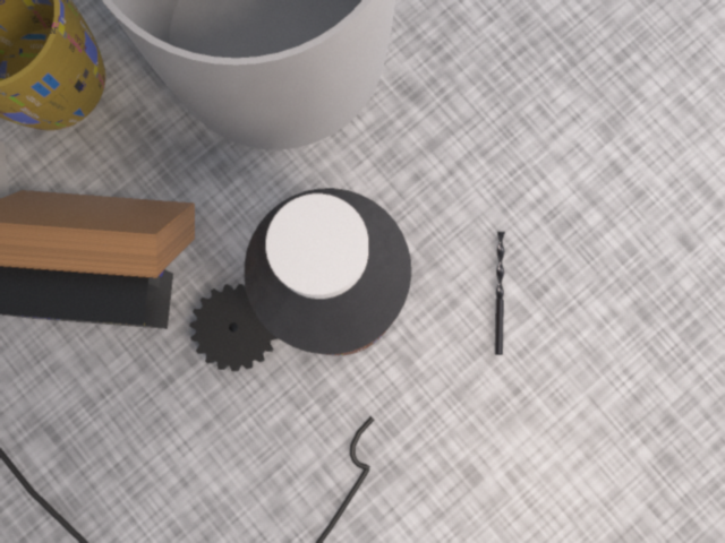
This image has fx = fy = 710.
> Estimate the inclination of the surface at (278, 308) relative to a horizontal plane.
65 deg
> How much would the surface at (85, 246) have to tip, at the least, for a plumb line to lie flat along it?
65 deg
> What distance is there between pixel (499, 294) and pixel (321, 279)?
0.219 m
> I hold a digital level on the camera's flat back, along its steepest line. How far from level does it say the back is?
7 deg
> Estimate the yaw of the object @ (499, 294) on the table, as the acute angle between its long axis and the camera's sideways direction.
88 deg
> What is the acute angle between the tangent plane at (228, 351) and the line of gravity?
90 deg
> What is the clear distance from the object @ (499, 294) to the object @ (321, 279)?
0.057 m
